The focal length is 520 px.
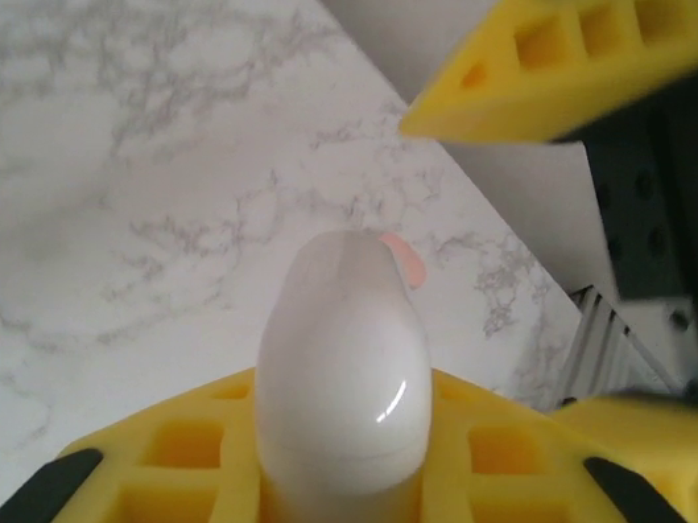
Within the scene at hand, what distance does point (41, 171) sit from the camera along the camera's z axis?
0.340 metres

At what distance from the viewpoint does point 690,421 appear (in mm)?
108

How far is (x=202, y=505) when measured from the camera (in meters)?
0.062

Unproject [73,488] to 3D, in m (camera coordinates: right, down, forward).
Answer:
(-0.032, 0.026, 0.060)

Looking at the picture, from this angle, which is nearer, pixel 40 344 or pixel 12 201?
pixel 40 344

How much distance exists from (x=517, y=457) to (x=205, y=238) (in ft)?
1.160

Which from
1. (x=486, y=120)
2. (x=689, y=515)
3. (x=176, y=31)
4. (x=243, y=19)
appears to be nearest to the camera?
(x=689, y=515)

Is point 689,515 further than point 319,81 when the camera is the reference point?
No

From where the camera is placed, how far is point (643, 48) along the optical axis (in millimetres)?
98

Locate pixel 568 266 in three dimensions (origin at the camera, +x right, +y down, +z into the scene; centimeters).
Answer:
(30.7, 0.6, 73.3)

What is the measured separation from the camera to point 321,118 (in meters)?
0.544

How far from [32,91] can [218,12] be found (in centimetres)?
23.3

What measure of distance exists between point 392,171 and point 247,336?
280 millimetres

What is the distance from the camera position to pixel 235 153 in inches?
17.69

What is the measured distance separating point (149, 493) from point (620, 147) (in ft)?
0.480

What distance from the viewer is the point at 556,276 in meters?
0.749

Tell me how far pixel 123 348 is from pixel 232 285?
0.093 meters

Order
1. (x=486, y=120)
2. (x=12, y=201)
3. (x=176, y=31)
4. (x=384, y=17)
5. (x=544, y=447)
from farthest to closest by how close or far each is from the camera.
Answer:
(x=384, y=17) > (x=176, y=31) > (x=12, y=201) > (x=486, y=120) > (x=544, y=447)

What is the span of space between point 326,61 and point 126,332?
410mm

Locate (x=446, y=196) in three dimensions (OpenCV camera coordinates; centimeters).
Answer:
(11.6, -7.8, 61.5)

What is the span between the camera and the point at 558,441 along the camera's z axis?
0.064 m

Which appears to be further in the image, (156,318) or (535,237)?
(535,237)

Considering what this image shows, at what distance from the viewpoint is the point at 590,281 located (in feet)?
2.388
